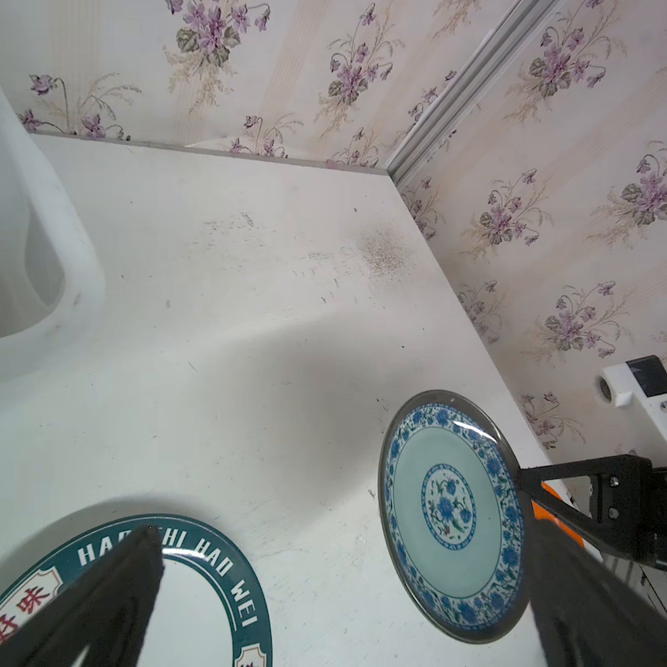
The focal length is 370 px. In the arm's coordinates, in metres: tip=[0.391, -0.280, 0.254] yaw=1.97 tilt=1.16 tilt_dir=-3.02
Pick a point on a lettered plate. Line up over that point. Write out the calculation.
Lettered plate: pixel (210, 626)
Where the gripper would land: (161, 585)
Offset right in the picture ≈ 0.038 m
Offset up in the picture ≈ -0.023 m
Picture right, in the arm's axes = (cos(yaw), sin(yaw)) = (cos(1.97), sin(1.97)) = (-0.389, 0.921)
Picture up, in the arm's axes = (-sin(yaw), cos(yaw)) = (-0.921, -0.389)
Move = offset right × picture right + offset up × picture up = 0.038 × (-0.389, 0.921) + (-0.023) × (-0.921, -0.389) = (0.006, 0.044) m
Goal = tip + move = (0.391, -0.280) + (0.006, 0.044) = (0.397, -0.236) m
Length of the move = √(0.006² + 0.044²) = 0.044 m
Already lined up (within 0.02 m)? 0.044 ≥ 0.02, so no
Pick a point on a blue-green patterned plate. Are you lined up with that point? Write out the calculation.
Blue-green patterned plate: pixel (455, 510)
Where the gripper would land: (161, 585)
Offset right in the picture ≈ 0.168 m
Offset up in the picture ≈ 0.042 m
Picture right, in the arm's axes = (cos(yaw), sin(yaw)) = (cos(1.97), sin(1.97)) = (-0.389, 0.921)
Picture up, in the arm's axes = (-sin(yaw), cos(yaw)) = (-0.921, -0.389)
Move = offset right × picture right + offset up × picture up = 0.168 × (-0.389, 0.921) + 0.042 × (-0.921, -0.389) = (-0.104, 0.138) m
Goal = tip + move = (0.391, -0.280) + (-0.104, 0.138) = (0.287, -0.142) m
Length of the move = √((-0.104)² + 0.138²) = 0.173 m
Lined up (within 0.02 m)? 0.173 ≥ 0.02, so no
